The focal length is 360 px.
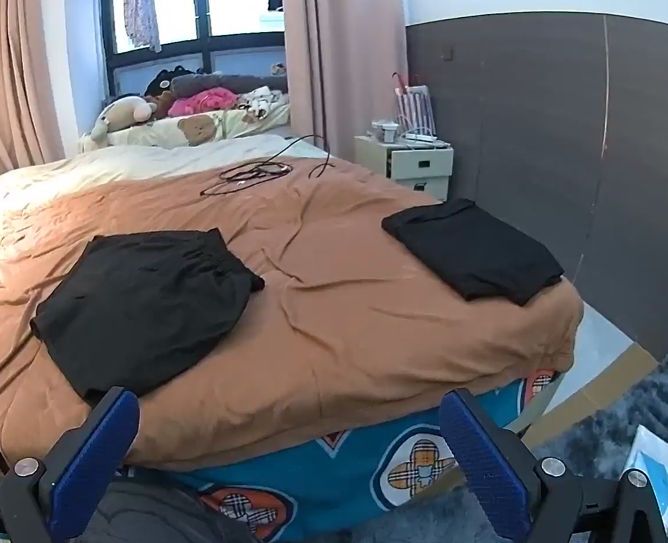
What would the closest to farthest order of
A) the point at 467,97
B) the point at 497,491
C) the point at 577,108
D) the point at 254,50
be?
1. the point at 497,491
2. the point at 577,108
3. the point at 467,97
4. the point at 254,50

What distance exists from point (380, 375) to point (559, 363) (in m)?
0.370

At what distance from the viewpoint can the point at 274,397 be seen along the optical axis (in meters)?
0.382

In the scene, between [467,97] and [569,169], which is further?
[467,97]

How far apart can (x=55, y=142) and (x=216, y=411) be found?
1.910m

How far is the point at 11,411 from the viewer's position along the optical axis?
310mm

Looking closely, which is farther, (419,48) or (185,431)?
(419,48)

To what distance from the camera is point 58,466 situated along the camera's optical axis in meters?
0.061

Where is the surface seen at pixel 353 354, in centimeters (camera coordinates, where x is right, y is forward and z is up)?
(2.5, 44.7, -10.3)

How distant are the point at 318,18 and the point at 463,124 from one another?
928 millimetres

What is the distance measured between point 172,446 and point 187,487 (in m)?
0.073

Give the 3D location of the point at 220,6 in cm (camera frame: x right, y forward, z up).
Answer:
(-75.5, 209.8, 198.5)

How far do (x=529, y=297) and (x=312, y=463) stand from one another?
0.402m

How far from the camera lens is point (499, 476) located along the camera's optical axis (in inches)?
3.03

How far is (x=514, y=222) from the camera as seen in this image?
1.496m

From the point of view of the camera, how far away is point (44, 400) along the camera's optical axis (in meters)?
0.341

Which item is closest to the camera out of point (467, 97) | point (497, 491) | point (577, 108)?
point (497, 491)

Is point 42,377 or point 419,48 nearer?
point 42,377

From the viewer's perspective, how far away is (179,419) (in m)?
0.352

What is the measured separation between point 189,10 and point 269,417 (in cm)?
281.9

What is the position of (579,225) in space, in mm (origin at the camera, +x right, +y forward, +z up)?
(938, 1156, 180)

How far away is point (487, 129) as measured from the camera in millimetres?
1527

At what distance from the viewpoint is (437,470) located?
478 millimetres
